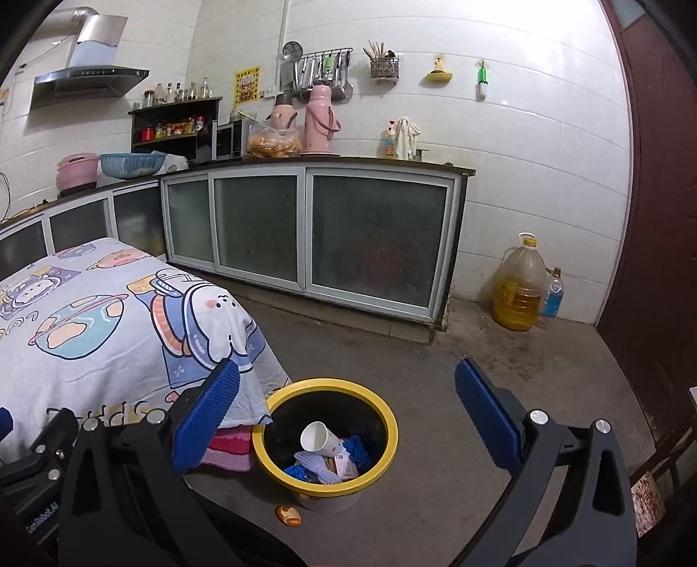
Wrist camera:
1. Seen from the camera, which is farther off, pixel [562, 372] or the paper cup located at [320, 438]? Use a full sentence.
From the camera's viewpoint, the farther of pixel [562, 372] and the paper cup located at [320, 438] is pixel [562, 372].
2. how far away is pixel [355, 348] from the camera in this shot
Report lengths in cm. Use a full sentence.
In camera coordinates, pixel [355, 348] has a depth of 110.5 cm.
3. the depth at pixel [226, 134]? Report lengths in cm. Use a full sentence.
Pixel [226, 134] appears at a camera distance of 133.1 cm.
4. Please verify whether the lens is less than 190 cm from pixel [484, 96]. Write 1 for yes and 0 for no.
1
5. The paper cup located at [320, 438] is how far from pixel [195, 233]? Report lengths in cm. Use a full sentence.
Going straight from pixel [195, 233] to the paper cup located at [320, 438] covers 140.3 cm.
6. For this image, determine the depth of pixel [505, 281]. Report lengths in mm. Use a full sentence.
The distance between the lens and pixel [505, 281] is 1260 mm.
